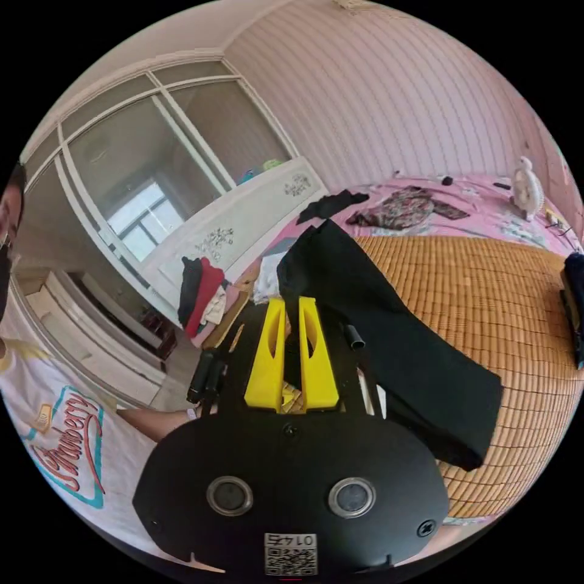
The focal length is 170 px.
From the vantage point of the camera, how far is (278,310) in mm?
103

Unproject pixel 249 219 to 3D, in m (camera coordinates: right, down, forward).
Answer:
(-0.313, -0.539, 1.108)

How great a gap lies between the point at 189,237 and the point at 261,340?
110.1 centimetres

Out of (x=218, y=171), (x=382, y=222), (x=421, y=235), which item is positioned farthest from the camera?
(x=218, y=171)

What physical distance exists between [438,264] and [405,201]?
0.465 metres

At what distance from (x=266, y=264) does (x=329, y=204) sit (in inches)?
27.71

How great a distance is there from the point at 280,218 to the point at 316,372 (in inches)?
53.15

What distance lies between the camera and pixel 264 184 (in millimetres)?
1138

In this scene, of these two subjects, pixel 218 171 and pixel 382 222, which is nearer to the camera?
pixel 382 222

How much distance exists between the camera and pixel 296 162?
4.245 ft

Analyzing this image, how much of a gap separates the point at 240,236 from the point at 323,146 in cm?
118.1

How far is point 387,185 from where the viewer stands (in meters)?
1.000

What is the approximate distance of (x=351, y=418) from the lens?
4.5 cm

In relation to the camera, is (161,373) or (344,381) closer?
(344,381)

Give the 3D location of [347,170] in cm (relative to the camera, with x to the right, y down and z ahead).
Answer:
(50.7, -118.1, 129.6)

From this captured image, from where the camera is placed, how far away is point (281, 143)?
1.276 metres

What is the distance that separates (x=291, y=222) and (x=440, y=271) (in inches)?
45.07

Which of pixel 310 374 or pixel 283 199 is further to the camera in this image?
pixel 283 199

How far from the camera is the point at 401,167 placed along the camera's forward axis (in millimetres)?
1013

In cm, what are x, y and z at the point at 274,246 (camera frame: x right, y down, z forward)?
(-13.8, -34.8, 114.3)

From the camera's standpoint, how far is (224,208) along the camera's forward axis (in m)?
0.995

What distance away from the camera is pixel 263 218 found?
116.7 centimetres

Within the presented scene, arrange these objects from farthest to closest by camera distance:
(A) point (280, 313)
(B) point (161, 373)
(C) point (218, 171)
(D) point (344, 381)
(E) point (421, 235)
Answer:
(B) point (161, 373) > (C) point (218, 171) > (E) point (421, 235) > (A) point (280, 313) > (D) point (344, 381)
